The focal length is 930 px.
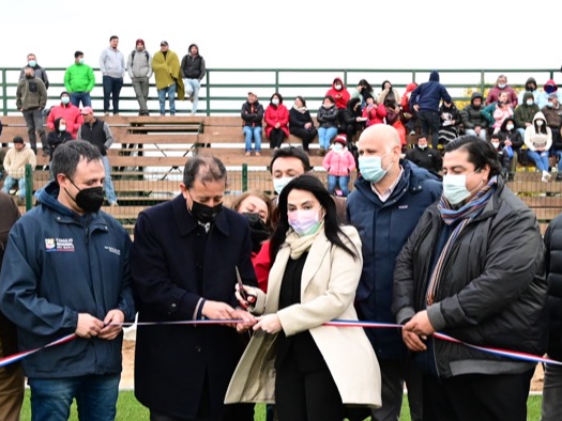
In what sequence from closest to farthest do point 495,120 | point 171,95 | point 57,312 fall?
point 57,312
point 495,120
point 171,95

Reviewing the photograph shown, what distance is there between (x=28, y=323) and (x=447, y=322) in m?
2.11

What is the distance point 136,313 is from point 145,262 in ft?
1.37

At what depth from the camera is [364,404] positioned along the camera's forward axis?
4620 millimetres

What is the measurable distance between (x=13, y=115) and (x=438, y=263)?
20.7 meters

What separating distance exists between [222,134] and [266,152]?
8.42 feet

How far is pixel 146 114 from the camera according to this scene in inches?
926

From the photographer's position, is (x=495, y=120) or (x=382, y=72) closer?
(x=495, y=120)

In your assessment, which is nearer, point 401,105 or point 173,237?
point 173,237

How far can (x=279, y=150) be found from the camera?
6506 millimetres

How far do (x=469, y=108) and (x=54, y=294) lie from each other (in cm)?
1621

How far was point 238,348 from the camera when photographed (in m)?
5.28

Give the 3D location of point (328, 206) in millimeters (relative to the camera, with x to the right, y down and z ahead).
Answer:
(244, -17, 4817)

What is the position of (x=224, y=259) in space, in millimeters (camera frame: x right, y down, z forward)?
(-312, 273, 5198)

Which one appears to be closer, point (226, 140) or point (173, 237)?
point (173, 237)

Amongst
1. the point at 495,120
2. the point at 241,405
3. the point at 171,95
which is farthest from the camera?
the point at 171,95

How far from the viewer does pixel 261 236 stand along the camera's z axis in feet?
19.5

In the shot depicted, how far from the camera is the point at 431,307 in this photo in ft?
15.6

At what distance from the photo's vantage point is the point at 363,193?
18.0 ft

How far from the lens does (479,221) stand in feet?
15.9

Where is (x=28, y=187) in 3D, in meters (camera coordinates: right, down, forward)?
(-3.82, -0.33, 14.47)

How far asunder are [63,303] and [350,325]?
148 centimetres

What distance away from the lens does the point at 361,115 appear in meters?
19.8
